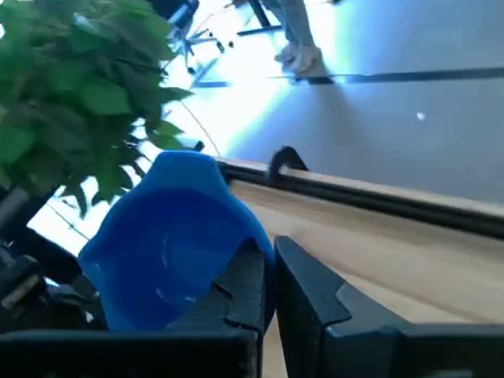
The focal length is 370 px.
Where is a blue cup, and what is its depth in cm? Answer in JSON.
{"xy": [177, 224], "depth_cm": 11.8}
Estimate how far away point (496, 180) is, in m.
1.34
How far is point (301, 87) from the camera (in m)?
2.42
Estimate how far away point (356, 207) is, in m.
0.51
